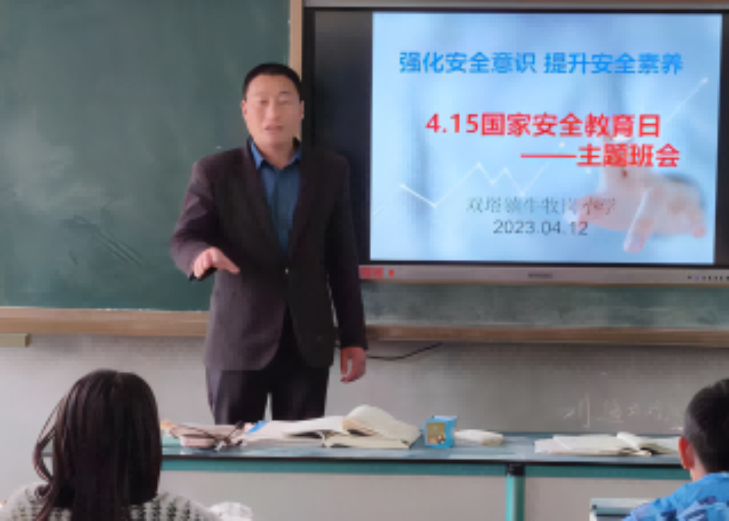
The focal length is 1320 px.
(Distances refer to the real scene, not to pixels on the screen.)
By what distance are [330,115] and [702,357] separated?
141 cm

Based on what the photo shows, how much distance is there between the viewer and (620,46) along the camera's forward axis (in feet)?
13.2

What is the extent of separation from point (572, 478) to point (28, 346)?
6.82 feet

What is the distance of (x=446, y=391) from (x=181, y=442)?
4.43 ft

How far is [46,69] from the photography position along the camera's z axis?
418 cm

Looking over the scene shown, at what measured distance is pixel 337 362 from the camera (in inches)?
167

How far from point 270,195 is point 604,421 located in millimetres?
1317

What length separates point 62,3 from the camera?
4.16 meters

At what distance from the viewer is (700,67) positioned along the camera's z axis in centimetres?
400

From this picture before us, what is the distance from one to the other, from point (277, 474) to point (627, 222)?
1.56 metres

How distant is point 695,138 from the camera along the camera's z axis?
4.03 m

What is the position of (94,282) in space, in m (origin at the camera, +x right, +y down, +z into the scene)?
(-0.85, 0.07, 4.21)

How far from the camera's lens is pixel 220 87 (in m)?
4.16

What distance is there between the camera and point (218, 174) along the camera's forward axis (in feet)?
12.5

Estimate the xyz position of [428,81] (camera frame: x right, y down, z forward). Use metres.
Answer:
(0.20, -0.55, 4.09)

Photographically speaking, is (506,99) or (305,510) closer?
(305,510)

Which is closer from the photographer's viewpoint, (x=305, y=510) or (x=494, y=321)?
(x=305, y=510)

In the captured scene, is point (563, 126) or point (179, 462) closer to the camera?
point (179, 462)

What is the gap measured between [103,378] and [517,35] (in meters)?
2.41

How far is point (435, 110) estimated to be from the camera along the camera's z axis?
4.10 m

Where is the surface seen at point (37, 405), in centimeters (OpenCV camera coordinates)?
(-107, 48, 437)
